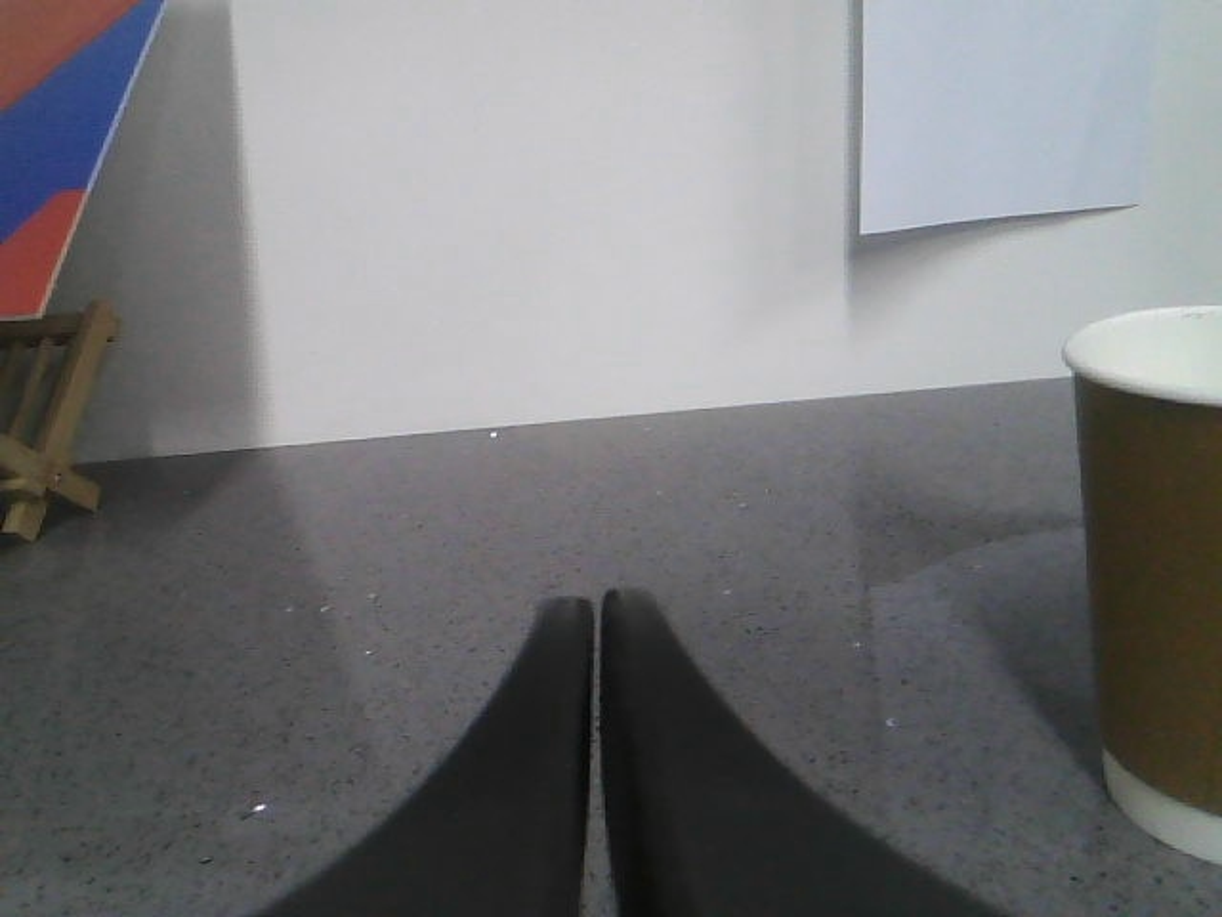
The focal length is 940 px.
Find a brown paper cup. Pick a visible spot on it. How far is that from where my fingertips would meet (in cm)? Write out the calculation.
Where the fingertips would meet: pixel (599, 652), depth ~ 12.0 cm
Brown paper cup: pixel (1152, 717), depth ~ 25.0 cm
Forward = object depth - fingertip depth = 25.0 - 12.0 = 13.0 cm
Right of the fingertips ~ 14.6 cm
Down from the fingertips ~ 4.9 cm
Distance = sqrt(forward**2 + right**2 + down**2) = sqrt(13.0**2 + 14.6**2 + 4.9**2) = 20.2 cm
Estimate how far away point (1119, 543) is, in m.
0.246
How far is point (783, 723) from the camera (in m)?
0.319
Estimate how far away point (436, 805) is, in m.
0.072
